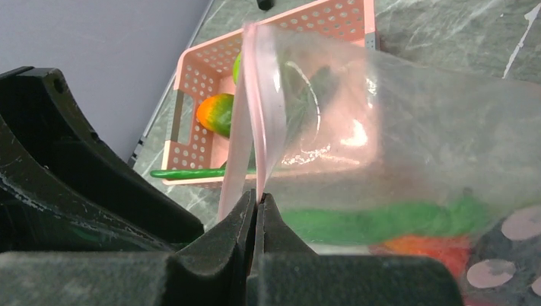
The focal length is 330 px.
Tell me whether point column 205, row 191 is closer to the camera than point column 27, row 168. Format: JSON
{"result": false}

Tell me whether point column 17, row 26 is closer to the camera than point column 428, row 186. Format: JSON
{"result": false}

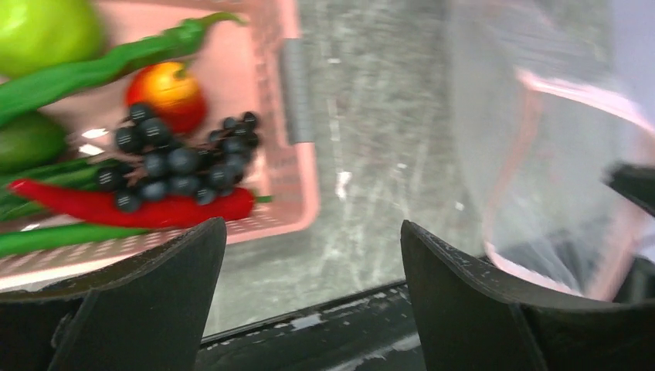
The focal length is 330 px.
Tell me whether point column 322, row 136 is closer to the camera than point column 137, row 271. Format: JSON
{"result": false}

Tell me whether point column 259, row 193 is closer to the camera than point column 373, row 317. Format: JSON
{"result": true}

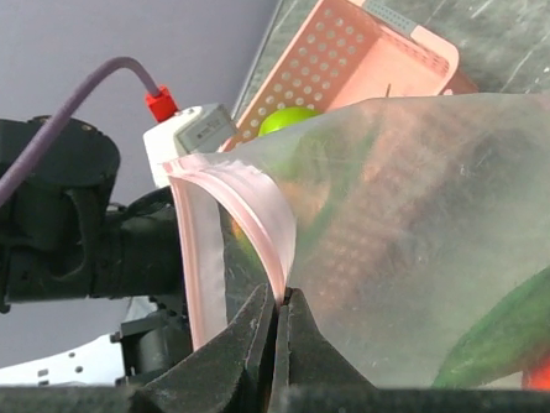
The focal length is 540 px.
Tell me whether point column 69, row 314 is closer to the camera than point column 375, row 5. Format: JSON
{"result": false}

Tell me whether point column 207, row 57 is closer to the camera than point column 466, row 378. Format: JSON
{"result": false}

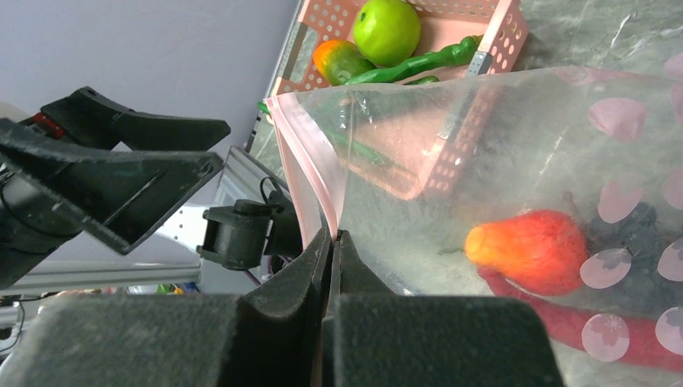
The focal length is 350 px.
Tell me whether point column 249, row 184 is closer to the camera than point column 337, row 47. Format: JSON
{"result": false}

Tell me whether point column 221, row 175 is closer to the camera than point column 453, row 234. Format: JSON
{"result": false}

